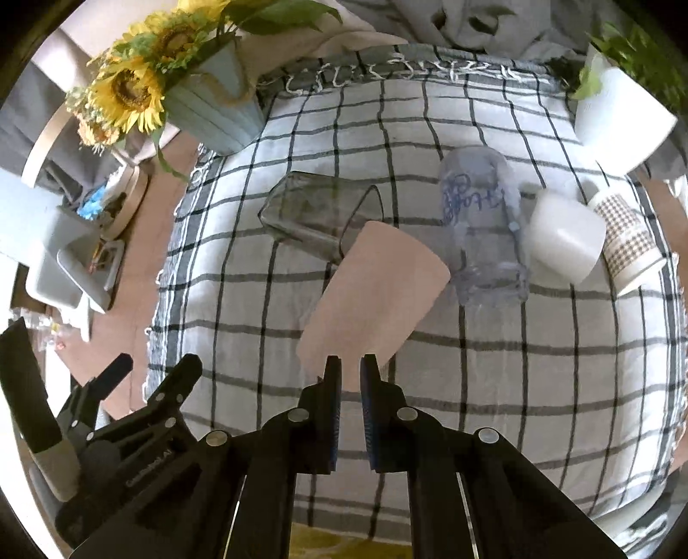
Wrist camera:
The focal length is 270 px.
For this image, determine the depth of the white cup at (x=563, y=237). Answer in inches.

Around 5.6 inches.

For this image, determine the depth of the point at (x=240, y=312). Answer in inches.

Around 10.0 inches.

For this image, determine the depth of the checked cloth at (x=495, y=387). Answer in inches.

Around 7.1 inches.

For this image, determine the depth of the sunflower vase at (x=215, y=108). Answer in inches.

Around 9.3 inches.

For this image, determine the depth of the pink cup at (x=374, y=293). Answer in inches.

Around 5.9 inches.

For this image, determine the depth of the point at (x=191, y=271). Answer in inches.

Around 11.2 inches.

